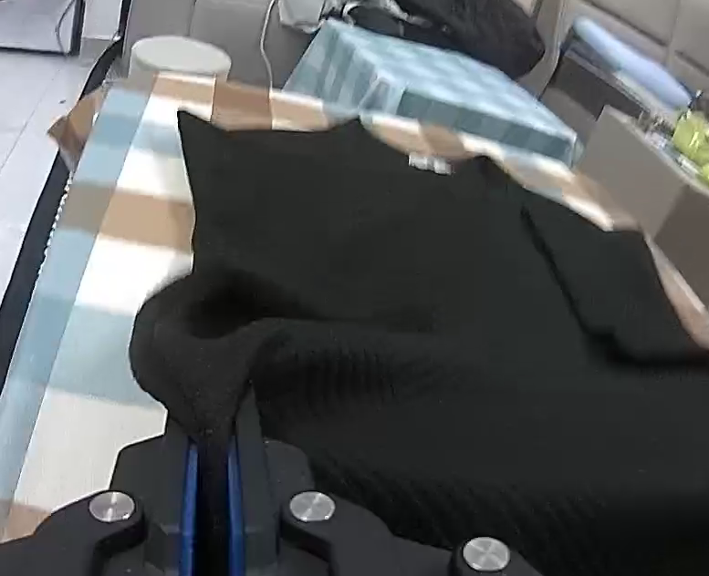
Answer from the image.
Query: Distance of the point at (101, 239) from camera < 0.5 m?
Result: Yes.
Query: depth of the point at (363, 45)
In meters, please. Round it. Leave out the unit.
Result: 1.5
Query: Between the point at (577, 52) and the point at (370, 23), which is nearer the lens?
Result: point at (370, 23)
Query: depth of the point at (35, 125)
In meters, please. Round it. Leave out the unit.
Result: 1.4
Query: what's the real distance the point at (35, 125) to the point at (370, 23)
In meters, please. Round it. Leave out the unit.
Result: 1.1
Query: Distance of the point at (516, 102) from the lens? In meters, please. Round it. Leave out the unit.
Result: 1.6
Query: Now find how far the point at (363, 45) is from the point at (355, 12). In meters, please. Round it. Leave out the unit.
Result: 0.3
